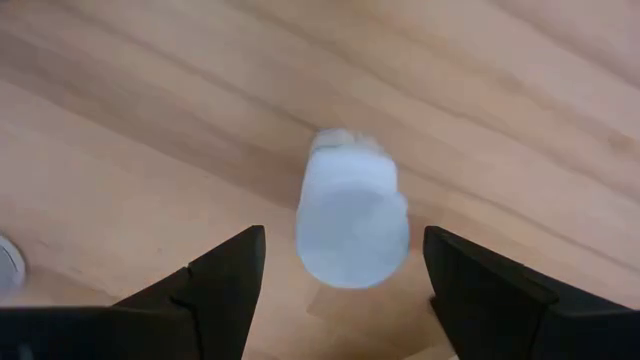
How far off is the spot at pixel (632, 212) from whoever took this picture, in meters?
0.196 meters

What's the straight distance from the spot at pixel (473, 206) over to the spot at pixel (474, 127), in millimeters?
48 millimeters

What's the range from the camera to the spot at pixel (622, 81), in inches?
6.9 inches

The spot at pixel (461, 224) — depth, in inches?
7.9 inches

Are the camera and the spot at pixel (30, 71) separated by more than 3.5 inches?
yes

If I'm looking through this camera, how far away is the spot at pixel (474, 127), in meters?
0.182 meters

